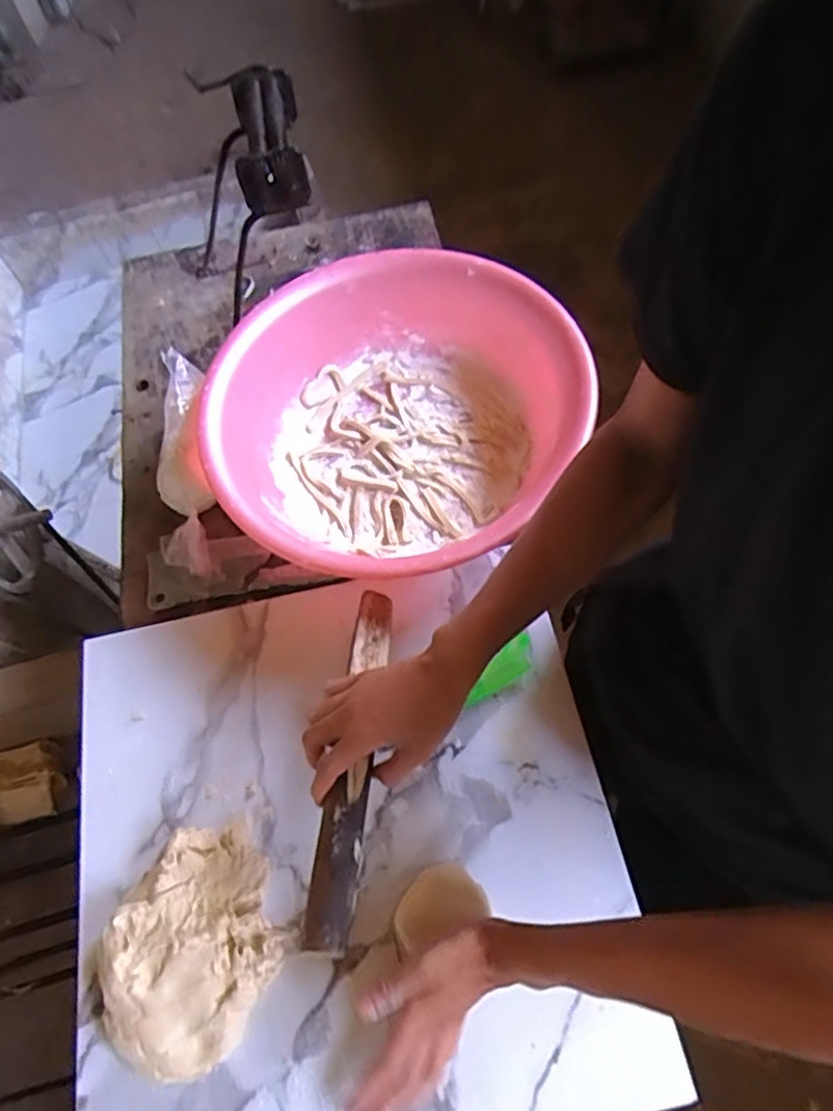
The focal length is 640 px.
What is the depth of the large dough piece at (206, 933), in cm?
55.3
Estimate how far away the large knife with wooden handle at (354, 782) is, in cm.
54.9
